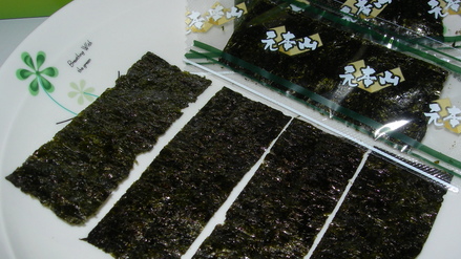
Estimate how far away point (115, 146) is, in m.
0.240
